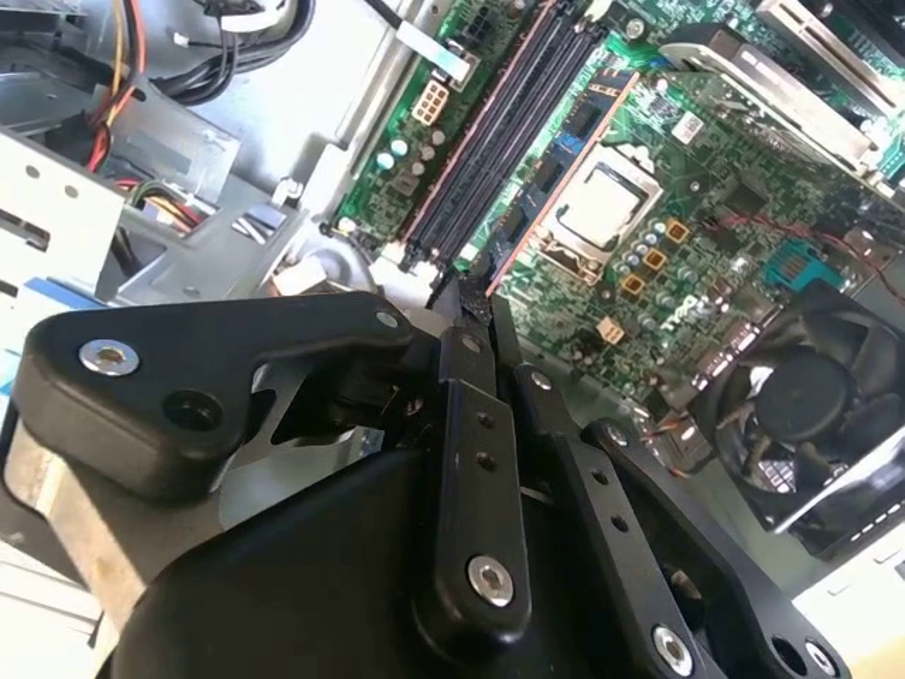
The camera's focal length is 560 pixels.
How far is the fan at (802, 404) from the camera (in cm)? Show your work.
Real size ~ 9.0 cm
Edges: (732, 471), (885, 327)
Size in pixels = sqrt((885 - 732)**2 + (471 - 327)**2) = 210 px
Depth = focal length * real size / size in pixels = 560 * 9.0 / 210 = 24.0 cm
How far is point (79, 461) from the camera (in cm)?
6.6
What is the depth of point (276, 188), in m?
0.294
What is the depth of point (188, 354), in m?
0.077
